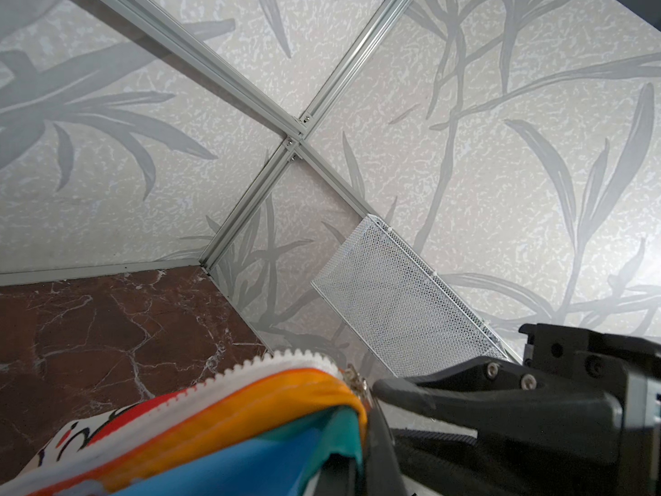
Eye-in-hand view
Query: Estimate how far from the lens point 394,482 is. (in cm)
Result: It's about 6.3 cm away.
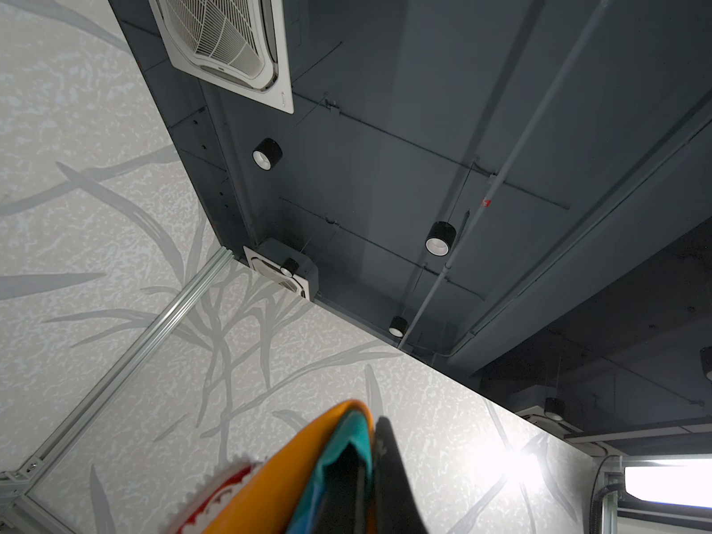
Query: Estimate how far from the lens point 695,220 is. (in cm)
Result: It's about 152.3 cm away.
